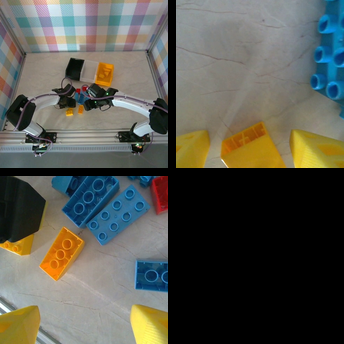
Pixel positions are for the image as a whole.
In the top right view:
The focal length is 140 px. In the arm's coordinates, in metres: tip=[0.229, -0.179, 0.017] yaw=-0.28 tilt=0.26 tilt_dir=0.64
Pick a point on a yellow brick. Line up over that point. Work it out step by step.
Yellow brick: at (250, 147)
Where the gripper would land: (249, 136)
Offset right in the picture ≈ -0.001 m
Offset up in the picture ≈ 0.002 m
Picture right, in the arm's axes = (cos(yaw), sin(yaw)) = (cos(-0.28), sin(-0.28)) = (0.961, -0.276)
Picture up, in the arm's axes = (-sin(yaw), cos(yaw)) = (0.276, 0.961)
Move = offset right × picture right + offset up × picture up = -0.001 × (0.961, -0.276) + 0.002 × (0.276, 0.961) = (0.000, 0.002) m
New position = tip + move = (0.229, -0.179) + (0.000, 0.002) = (0.229, -0.177) m
Distance to move = √(0.000² + 0.002²) = 0.002 m
Lined up to begin with (within 0.02 m)? 0.002 < 0.02, so yes
